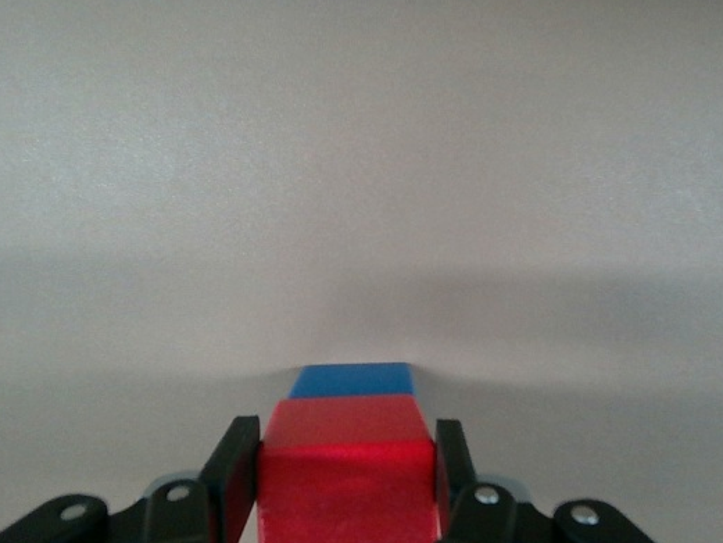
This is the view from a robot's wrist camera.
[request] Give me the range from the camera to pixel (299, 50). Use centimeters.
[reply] roughly 23.2 centimeters
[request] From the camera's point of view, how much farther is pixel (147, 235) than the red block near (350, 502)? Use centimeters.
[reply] roughly 8.9 centimeters
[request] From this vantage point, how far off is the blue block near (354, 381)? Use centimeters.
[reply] roughly 22.5 centimeters
